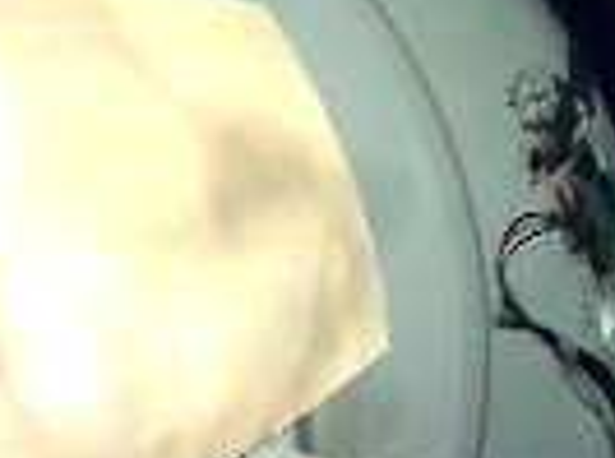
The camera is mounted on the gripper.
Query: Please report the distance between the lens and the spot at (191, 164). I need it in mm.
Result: 489 mm.
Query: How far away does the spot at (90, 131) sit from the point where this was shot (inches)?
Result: 15.0 in.
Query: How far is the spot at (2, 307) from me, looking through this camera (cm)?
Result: 24.1 cm.
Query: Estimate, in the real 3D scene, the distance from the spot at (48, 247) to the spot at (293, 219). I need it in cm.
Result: 40.5 cm.
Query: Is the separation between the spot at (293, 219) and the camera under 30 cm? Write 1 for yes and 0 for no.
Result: 0
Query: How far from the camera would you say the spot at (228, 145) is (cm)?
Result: 55.8 cm.
